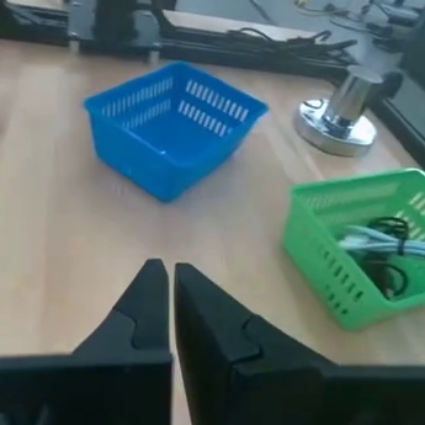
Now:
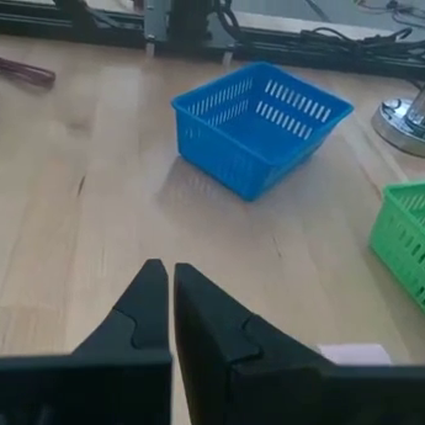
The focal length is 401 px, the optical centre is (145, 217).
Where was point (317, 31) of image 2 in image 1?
[242, 31]
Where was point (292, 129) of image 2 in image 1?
[213, 129]
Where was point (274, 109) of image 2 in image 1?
[195, 108]
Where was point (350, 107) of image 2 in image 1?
[266, 107]
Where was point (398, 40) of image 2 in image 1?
[317, 41]
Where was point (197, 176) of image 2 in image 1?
[114, 179]
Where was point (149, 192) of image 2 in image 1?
[62, 197]
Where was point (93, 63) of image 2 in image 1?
[12, 60]
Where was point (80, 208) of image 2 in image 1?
out of view
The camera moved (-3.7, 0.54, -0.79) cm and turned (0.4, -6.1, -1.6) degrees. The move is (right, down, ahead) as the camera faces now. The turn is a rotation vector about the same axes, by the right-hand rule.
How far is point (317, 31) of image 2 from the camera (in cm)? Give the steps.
In image 1: (242, 31)
Lens distortion: small
With the camera's turn undone = (242, 31) rotated by (-0.4, 6.1, 1.6) degrees = (294, 32)
Parallax in x = 294 - 317 = -23 px
Pixels from centre = 294 - 145 = 149 px
Depth = (focal length × move right - pixels from centre × move ahead) / parallax = (401 × (-3.7) - 149 × (-0.79)) / (-23) = (-1483.7 - (-117.71)) / (-23) = -1365.99 / (-23) = 59.4 cm
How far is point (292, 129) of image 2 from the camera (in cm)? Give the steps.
In image 1: (213, 129)
Lens distortion: small
With the camera's turn undone = (213, 129) rotated by (-0.4, 6.1, 1.6) degrees = (260, 132)
Parallax in x = 260 - 292 = -32 px
Pixels from centre = 260 - 145 = 115 px
Depth = (focal length × move right - pixels from centre × move ahead) / parallax = (401 × (-3.7) - 115 × (-0.79)) / (-32) = (-1483.7 - (-90.85)) / (-32) = -1392.85 / (-32) = 43.5 cm
